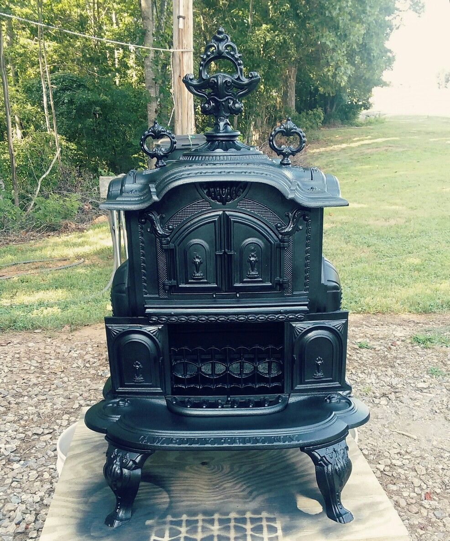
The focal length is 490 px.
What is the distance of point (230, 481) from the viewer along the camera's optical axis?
2062 mm

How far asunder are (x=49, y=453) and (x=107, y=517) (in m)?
0.98

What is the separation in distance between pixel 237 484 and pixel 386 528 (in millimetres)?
603

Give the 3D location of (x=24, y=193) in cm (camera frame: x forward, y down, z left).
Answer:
(824, -131, 339)

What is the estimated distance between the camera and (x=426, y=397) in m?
3.11

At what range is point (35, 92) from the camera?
1125 centimetres

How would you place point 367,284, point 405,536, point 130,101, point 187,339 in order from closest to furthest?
point 405,536, point 187,339, point 367,284, point 130,101

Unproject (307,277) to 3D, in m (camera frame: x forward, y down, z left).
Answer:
(1.94, 0.03, -0.33)

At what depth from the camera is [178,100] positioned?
4715mm

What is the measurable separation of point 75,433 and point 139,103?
1059cm

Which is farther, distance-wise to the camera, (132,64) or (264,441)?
(132,64)

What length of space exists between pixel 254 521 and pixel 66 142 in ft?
36.9

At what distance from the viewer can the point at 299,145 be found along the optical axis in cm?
192

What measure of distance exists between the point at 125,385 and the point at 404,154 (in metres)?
13.4

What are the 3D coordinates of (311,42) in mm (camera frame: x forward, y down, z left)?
(13555, -6353, -2410)

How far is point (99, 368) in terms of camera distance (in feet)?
11.7

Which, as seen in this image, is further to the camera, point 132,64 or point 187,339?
point 132,64

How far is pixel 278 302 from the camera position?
1927mm

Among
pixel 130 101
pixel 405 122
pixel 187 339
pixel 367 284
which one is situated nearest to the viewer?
pixel 187 339

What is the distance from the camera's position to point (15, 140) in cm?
1047

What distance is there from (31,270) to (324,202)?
4.79m

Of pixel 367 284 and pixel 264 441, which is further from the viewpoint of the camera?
pixel 367 284

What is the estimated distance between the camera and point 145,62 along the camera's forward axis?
929 centimetres
